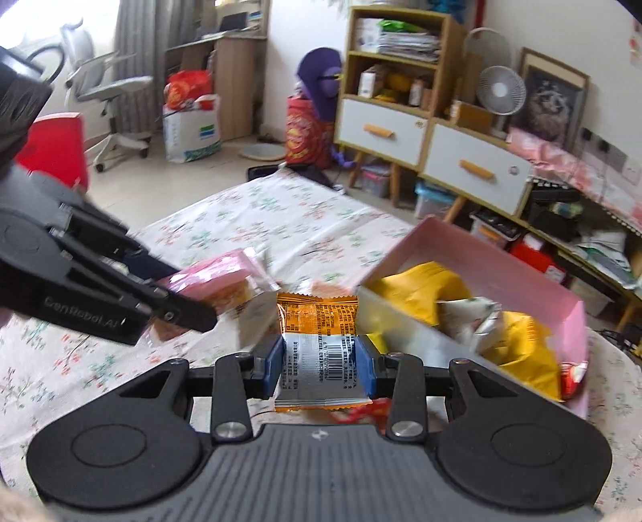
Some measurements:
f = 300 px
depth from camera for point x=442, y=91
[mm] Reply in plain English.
Relative to the camera, point x=442, y=91 sits at a depth of 811 mm.
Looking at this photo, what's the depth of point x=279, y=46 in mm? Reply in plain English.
The camera is separated from point x=279, y=46 by 1353 mm.
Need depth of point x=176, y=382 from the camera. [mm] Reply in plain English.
The photo places point x=176, y=382 at a depth of 73 mm.
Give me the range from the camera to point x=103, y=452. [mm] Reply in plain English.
Along the camera's viewing axis, point x=103, y=452 is 39 mm out.
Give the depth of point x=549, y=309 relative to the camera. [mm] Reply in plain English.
In this image, the depth of point x=549, y=309 is roughly 300 mm.
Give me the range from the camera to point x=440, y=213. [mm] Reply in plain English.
Point x=440, y=213 sits 1060 mm from the camera.
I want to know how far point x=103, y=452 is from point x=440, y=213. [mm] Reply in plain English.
Point x=103, y=452 and point x=440, y=213 sit about 1171 mm from each other.
